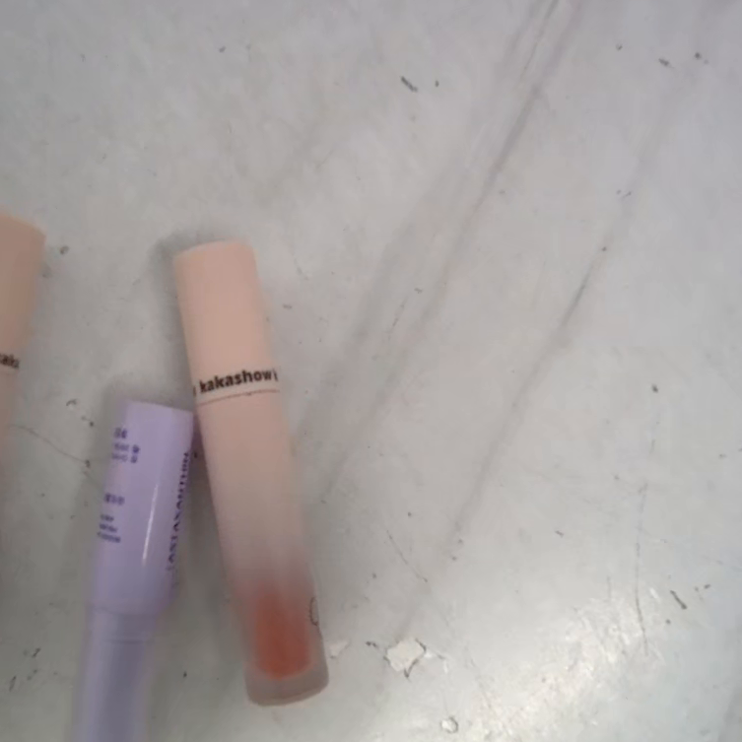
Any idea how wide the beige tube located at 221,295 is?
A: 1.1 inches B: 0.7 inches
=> B
